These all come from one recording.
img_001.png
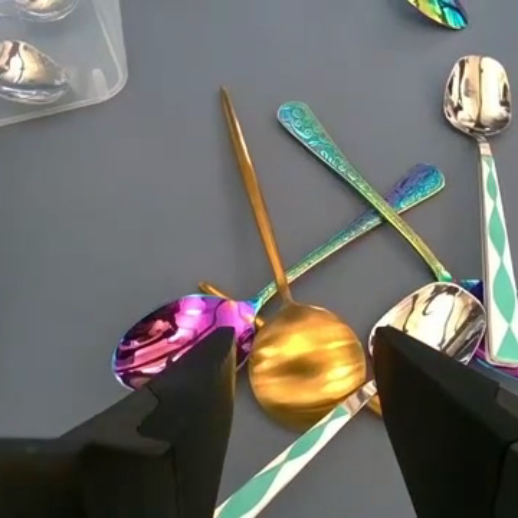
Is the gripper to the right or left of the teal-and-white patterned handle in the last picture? Left
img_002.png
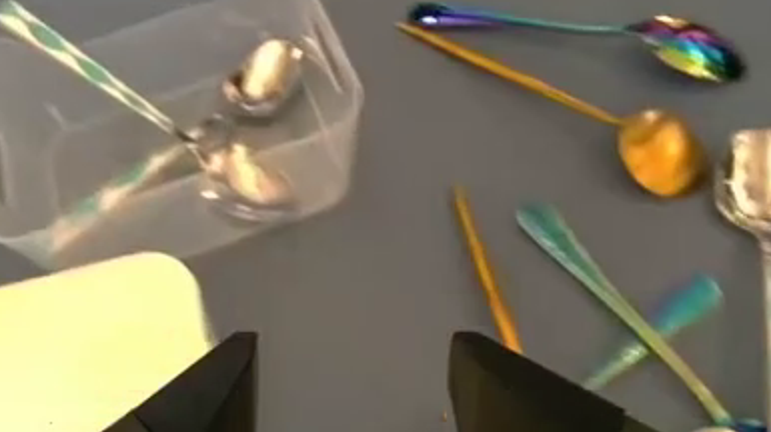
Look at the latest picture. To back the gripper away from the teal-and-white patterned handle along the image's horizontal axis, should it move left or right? Right
